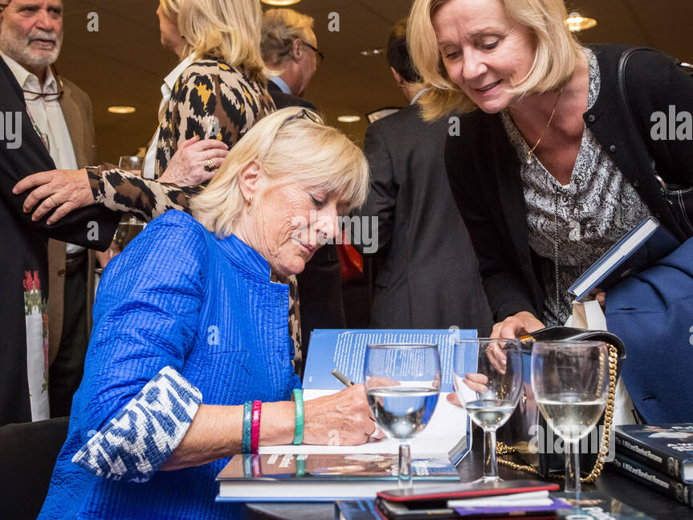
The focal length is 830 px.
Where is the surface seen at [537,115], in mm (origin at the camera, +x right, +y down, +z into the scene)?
(374, -283, 1641)

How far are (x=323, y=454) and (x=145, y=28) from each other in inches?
229

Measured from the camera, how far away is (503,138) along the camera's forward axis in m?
1.75

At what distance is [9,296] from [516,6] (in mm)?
1123

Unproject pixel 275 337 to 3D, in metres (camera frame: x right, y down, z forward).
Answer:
(-0.11, 0.12, 1.29)

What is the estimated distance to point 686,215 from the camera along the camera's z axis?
1.52 m

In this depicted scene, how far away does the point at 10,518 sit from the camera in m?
1.24

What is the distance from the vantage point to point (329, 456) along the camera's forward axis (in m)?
1.05

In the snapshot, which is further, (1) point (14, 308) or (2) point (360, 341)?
(1) point (14, 308)

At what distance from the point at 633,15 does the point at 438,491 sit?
6192 millimetres

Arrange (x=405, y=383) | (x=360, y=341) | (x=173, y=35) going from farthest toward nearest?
1. (x=173, y=35)
2. (x=360, y=341)
3. (x=405, y=383)

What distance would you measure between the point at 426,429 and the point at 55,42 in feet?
7.28

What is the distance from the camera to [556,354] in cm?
90

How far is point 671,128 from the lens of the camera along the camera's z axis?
4.89 ft

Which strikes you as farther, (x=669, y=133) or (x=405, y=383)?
(x=669, y=133)

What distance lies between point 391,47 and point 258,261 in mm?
1614

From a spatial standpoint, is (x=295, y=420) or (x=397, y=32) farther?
(x=397, y=32)

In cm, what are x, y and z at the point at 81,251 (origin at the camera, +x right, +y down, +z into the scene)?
(-80, -2, 250)

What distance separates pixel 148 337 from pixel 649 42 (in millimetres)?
6839

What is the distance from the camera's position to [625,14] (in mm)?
6246

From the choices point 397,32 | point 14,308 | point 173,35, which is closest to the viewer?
point 14,308

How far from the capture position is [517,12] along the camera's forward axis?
1521 mm

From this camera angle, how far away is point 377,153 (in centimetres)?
237
